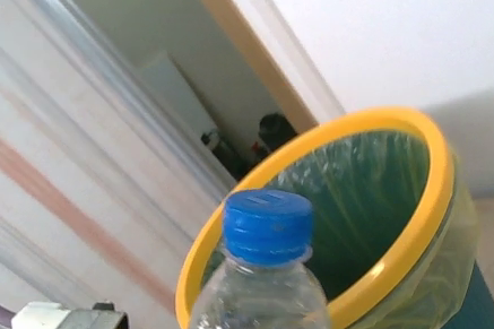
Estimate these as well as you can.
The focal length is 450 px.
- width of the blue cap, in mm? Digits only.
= 32
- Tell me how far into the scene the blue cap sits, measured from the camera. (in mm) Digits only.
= 151
